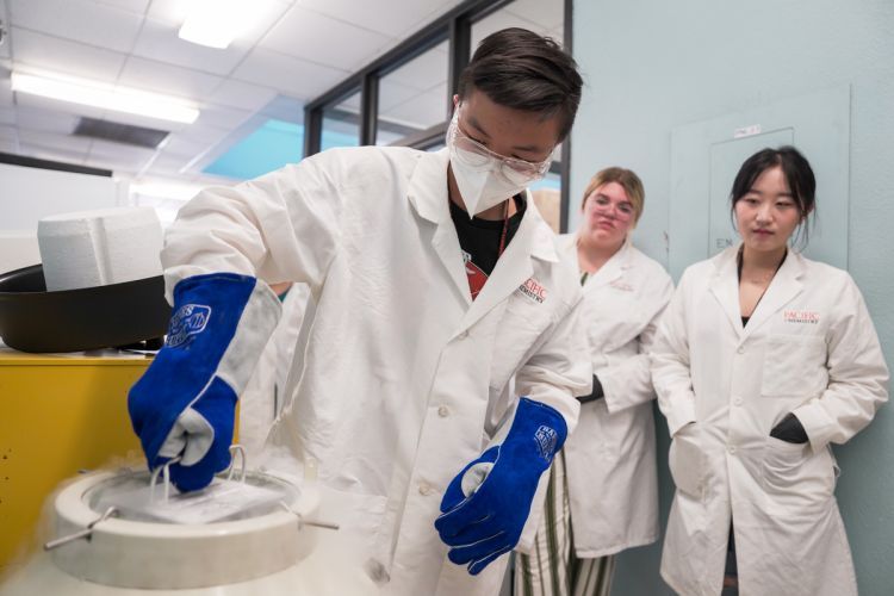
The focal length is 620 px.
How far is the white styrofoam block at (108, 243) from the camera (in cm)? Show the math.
Edge pixels: (39, 255), (163, 240)
Physical size ≈ 16.7 cm
Apparent size = √((163 − 39)² + (255 − 240)²) = 125 px
Depth = focal length × physical size ÷ apparent size = 620 × 16.7 ÷ 125 = 82.8 cm
